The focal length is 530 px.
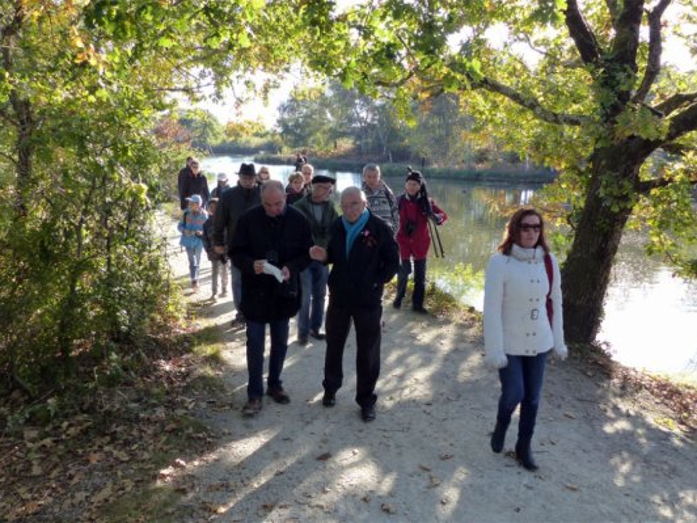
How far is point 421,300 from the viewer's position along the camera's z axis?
806cm

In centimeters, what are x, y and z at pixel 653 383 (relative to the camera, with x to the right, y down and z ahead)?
(400, 160, 690)

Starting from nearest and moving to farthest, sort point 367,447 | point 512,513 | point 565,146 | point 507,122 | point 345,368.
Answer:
1. point 512,513
2. point 367,447
3. point 345,368
4. point 565,146
5. point 507,122

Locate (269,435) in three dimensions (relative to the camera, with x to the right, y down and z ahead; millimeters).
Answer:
(-643, 1418, 4369)

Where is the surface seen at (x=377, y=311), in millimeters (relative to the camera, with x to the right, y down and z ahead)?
(248, 417, 4463)

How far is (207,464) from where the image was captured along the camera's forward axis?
12.9 feet

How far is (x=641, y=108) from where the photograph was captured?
547 centimetres

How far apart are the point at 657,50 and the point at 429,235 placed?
3.68 metres

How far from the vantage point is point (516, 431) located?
4.70 meters

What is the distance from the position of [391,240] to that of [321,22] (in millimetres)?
1924

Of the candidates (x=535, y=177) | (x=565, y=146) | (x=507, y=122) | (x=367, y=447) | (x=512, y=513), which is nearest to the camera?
(x=512, y=513)

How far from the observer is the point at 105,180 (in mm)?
4856

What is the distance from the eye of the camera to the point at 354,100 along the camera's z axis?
63.0 meters

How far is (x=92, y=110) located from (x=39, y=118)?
17.5 inches

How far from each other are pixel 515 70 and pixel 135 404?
23.8 ft

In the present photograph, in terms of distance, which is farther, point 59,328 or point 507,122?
point 507,122

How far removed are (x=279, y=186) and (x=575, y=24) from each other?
190 inches

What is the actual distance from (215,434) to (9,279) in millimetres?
2125

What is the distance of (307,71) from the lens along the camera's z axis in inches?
424

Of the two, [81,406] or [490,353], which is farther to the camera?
[81,406]

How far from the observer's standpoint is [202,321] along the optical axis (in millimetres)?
7324

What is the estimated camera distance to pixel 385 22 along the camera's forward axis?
4.70m
